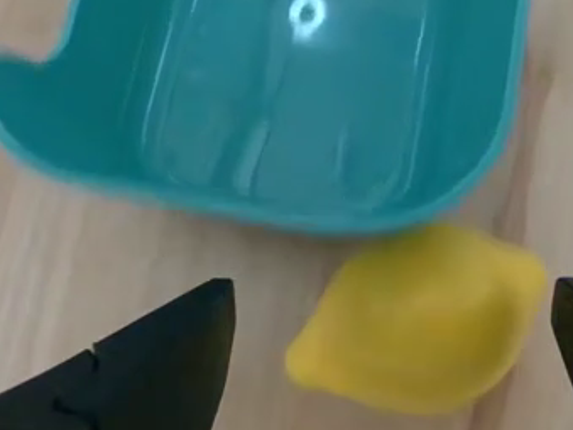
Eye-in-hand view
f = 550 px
(1) If the gripper moved sideways into the teal tupperware, which side of the gripper, left or right, would lead into the contact, as the camera sees it?
Solution: left
(2) Which of the yellow lemon or the teal tupperware could be slid right, as the camera sees it, without getting any closer to the other?
Solution: the yellow lemon
(3) Reading the image from its top edge downward, does the teal tupperware come before the yellow lemon?
Solution: yes
(4) With x growing to the right, is centre_x minus the yellow lemon's x less than zero?
Solution: yes
(5) Tearing strips off a print of this image starting at its top, which of the yellow lemon or the teal tupperware is torn away first?
Solution: the teal tupperware
